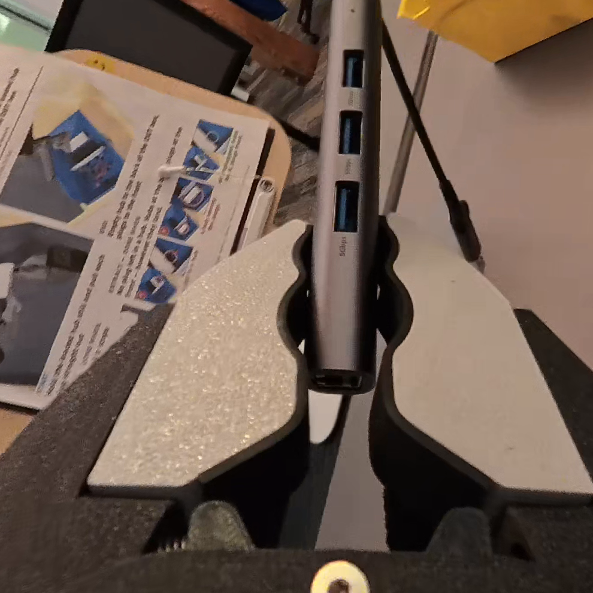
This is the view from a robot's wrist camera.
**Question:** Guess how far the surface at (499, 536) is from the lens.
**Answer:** 6.3 centimeters

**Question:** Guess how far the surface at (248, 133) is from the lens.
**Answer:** 42.8 centimeters

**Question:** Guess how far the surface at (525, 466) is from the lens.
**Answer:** 6.5 centimeters

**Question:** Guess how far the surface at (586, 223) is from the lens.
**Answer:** 28.4 centimeters

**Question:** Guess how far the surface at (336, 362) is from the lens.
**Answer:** 9.3 centimeters

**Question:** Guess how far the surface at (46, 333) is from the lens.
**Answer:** 40.6 centimeters

